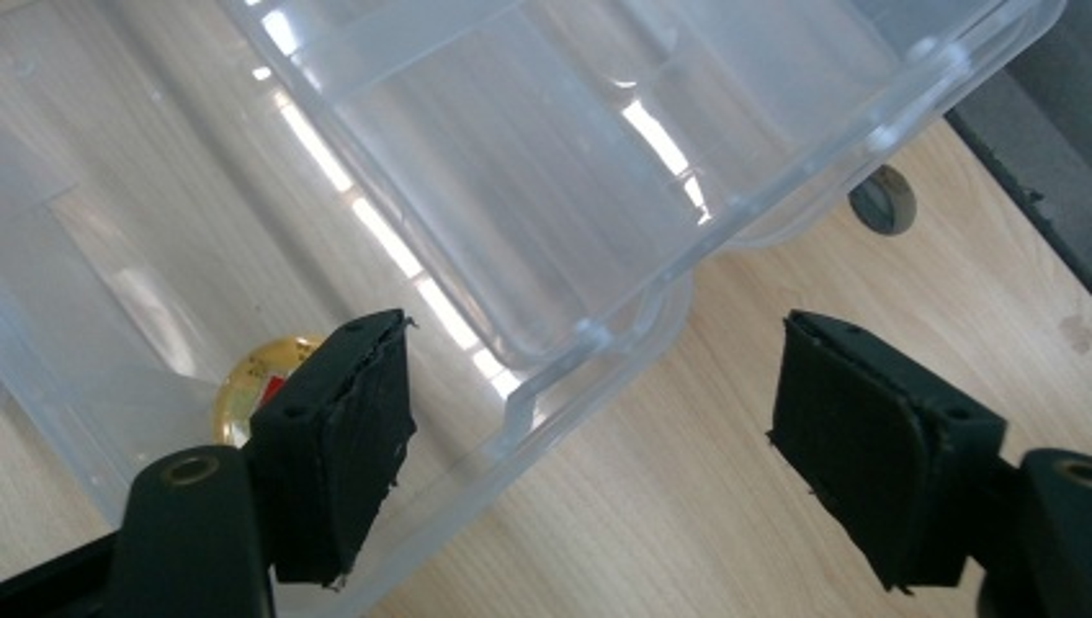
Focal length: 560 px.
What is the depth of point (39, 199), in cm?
25.3
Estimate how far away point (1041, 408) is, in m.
0.34
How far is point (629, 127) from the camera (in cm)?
32.4
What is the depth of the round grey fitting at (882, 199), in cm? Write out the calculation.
Actual size ~ 4.0 cm
Opposite edges: (866, 178), (906, 229)
Apparent size = sqrt((906 - 866)**2 + (229 - 178)**2) = 65 px
Distance from the camera = focal length * actual size / apparent size = 560 * 4.0 / 65 = 34.5 cm
